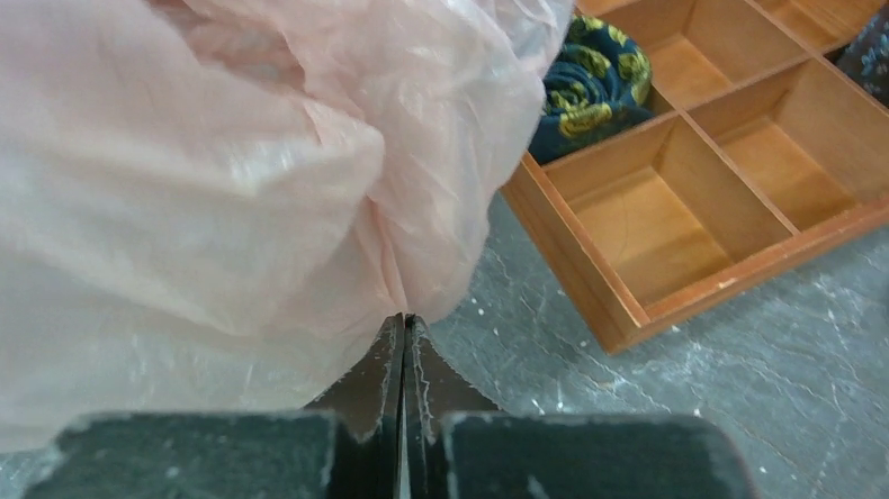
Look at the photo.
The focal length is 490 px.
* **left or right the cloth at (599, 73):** right
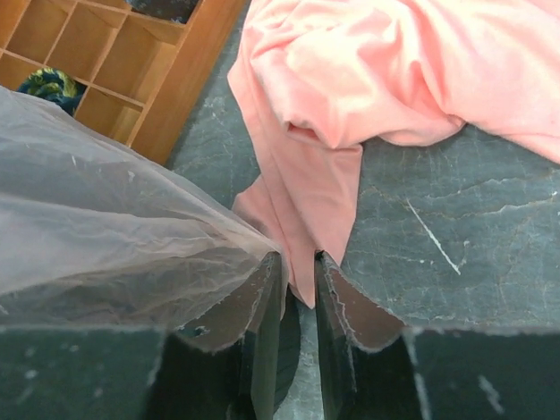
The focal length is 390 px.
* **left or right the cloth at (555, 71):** right
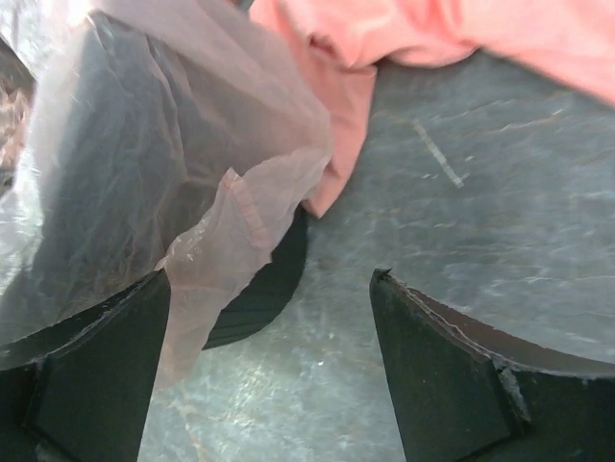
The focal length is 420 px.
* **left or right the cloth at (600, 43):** right
